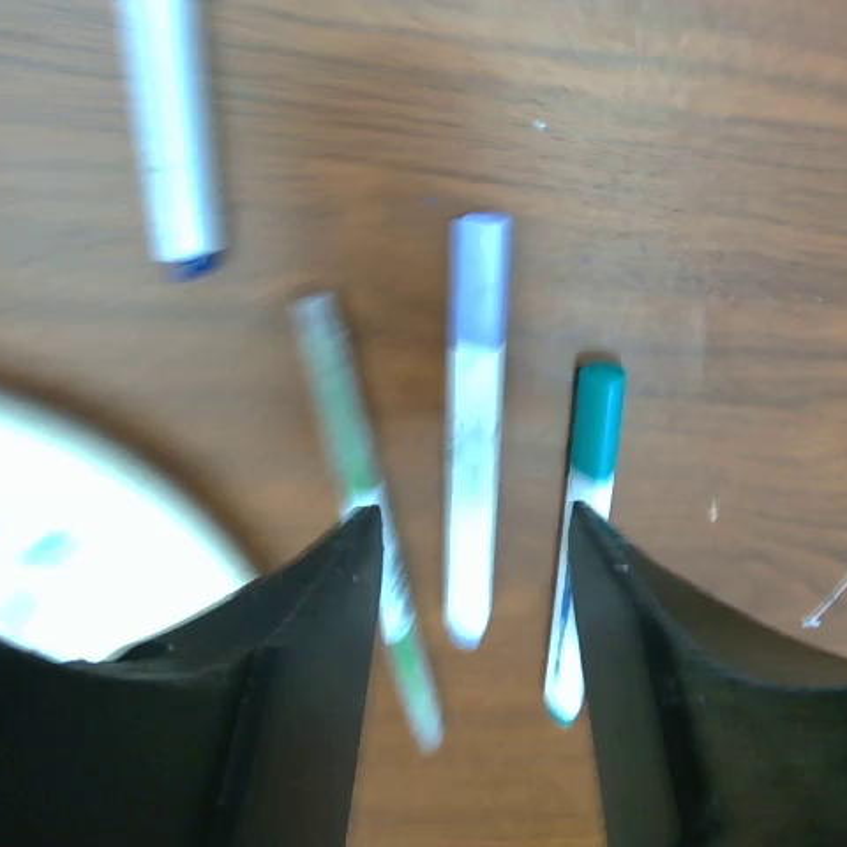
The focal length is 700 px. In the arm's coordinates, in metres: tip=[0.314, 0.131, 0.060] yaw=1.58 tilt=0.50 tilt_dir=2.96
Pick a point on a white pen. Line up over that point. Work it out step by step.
White pen: at (161, 30)
Where the gripper would land: (461, 450)
Error right in the picture ≈ -0.059 m
Error up in the picture ≈ 0.096 m
Picture right, in the arm's axes = (cos(yaw), sin(yaw)) = (cos(1.58), sin(1.58)) = (-0.009, 1.000)
Picture up, in the arm's axes = (-sin(yaw), cos(yaw)) = (-1.000, -0.009)
Move = error right × picture right + error up × picture up = -0.059 × (-0.009, 1.000) + 0.096 × (-1.000, -0.009) = (-0.095, -0.060) m
Target = tip + move = (0.314, 0.131) + (-0.095, -0.060) = (0.219, 0.071) m
Length of the move = √((-0.095)² + (-0.060)²) = 0.112 m
Lined up to begin with (within 0.02 m)? 0.112 ≥ 0.02, so no
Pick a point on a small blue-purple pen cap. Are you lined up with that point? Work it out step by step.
Small blue-purple pen cap: at (484, 233)
Where the gripper would land: (461, 450)
Error right in the picture ≈ 0.006 m
Error up in the picture ≈ 0.055 m
Picture right, in the arm's axes = (cos(yaw), sin(yaw)) = (cos(1.58), sin(1.58)) = (-0.009, 1.000)
Picture up, in the arm's axes = (-sin(yaw), cos(yaw)) = (-1.000, -0.009)
Move = error right × picture right + error up × picture up = 0.006 × (-0.009, 1.000) + 0.055 × (-1.000, -0.009) = (-0.055, 0.006) m
Target = tip + move = (0.314, 0.131) + (-0.055, 0.006) = (0.259, 0.137) m
Length of the move = √((-0.055)² + 0.006²) = 0.055 m
Lined up (within 0.02 m)? 0.055 ≥ 0.02, so no
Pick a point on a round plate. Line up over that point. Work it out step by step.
Round plate: at (48, 539)
Where the gripper would land: (461, 450)
Error right in the picture ≈ -0.108 m
Error up in the picture ≈ -0.021 m
Picture right, in the arm's axes = (cos(yaw), sin(yaw)) = (cos(1.58), sin(1.58)) = (-0.009, 1.000)
Picture up, in the arm's axes = (-sin(yaw), cos(yaw)) = (-1.000, -0.009)
Move = error right × picture right + error up × picture up = -0.108 × (-0.009, 1.000) + (-0.021) × (-1.000, -0.009) = (0.022, -0.108) m
Target = tip + move = (0.314, 0.131) + (0.022, -0.108) = (0.336, 0.023) m
Length of the move = √(0.022² + (-0.108)²) = 0.110 m
Lined up to begin with (within 0.02 m)? 0.110 ≥ 0.02, so no
